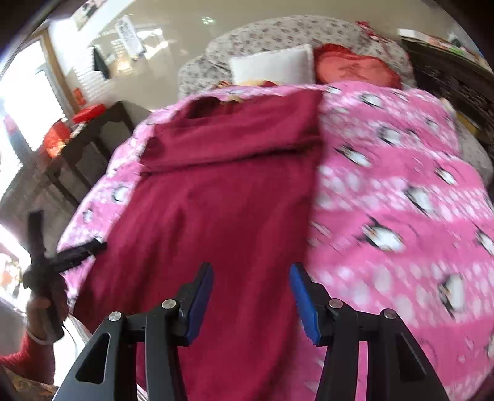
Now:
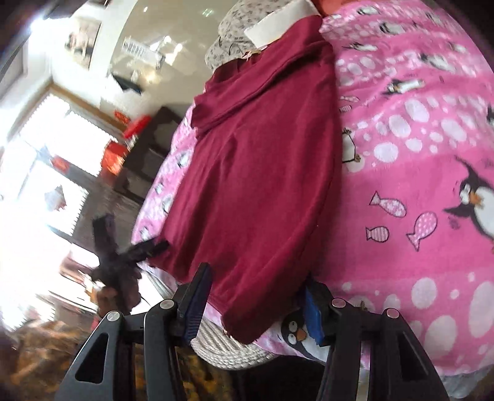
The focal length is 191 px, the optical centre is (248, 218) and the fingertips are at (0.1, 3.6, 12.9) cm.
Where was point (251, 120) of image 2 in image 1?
[207, 197]
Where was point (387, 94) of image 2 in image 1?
[361, 240]
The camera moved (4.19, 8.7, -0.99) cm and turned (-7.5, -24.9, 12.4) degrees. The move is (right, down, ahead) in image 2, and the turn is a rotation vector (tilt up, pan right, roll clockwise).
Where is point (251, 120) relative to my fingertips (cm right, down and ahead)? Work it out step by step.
In image 1: (207, 197)
Lens distortion: too large to triangulate
Depth by eye ≈ 25.4 cm
Right of the camera ≈ 0.4 cm
Down from the camera ≈ -14.4 cm
Offset = (right, down, depth) - fingertips = (0.4, -14.4, 25.4) - (0.1, 3.6, 12.9) = (0.3, -18.0, 12.5) cm
Is that point where the fingertips would close? no
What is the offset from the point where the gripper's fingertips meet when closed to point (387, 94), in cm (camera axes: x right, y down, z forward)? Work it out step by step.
In image 1: (361, 240)
Lens distortion: too large to triangulate
Depth by eye ≈ 11.2 cm
Right of the camera ≈ 12.9 cm
Down from the camera ≈ -11.5 cm
Offset = (right, down, depth) - fingertips = (12.9, -11.5, 11.2) - (0.1, 3.6, 12.9) = (12.8, -15.1, -1.7) cm
Is that point where the fingertips would close? no
